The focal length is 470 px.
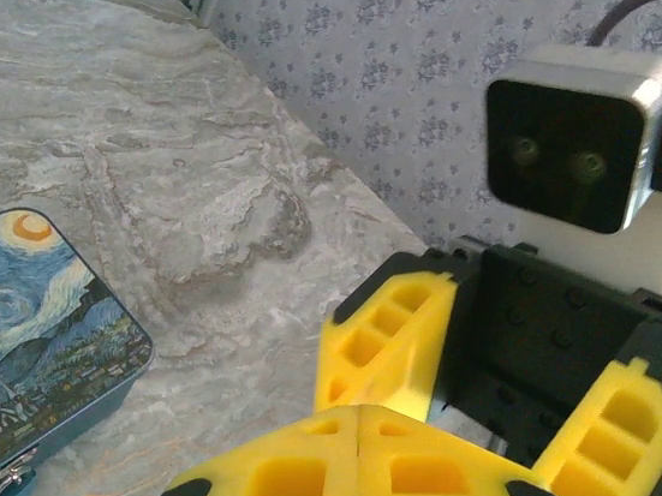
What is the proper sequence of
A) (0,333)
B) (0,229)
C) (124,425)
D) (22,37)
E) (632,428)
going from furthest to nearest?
(22,37) > (124,425) > (0,229) > (0,333) > (632,428)

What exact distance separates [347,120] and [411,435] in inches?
26.92

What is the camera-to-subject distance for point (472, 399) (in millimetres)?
170

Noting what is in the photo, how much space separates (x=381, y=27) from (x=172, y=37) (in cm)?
28.0

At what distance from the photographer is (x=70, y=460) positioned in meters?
0.295

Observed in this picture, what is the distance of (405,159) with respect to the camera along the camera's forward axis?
69.7 centimetres

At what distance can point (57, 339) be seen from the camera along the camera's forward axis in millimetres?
262

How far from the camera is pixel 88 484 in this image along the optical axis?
0.959ft

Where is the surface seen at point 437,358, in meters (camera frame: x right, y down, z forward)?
(0.034, 0.036, 0.150)

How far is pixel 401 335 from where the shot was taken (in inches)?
5.14

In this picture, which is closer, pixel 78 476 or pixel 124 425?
pixel 78 476

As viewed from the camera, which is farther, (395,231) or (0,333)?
(395,231)

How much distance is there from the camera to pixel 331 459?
0.068 metres

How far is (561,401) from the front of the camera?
147 millimetres

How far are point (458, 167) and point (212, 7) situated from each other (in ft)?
1.529

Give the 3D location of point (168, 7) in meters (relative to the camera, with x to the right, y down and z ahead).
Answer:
(-0.229, -0.339, 0.675)

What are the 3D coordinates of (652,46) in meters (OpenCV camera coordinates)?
(0.344, -0.216, 0.487)

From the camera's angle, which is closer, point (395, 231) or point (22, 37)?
point (22, 37)

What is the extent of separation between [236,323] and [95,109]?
26.6 cm

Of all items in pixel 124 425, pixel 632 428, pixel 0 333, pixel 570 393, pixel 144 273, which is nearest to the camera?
pixel 632 428

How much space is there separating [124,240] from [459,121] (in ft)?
1.476

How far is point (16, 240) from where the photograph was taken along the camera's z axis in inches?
11.12

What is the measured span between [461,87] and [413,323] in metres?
0.558
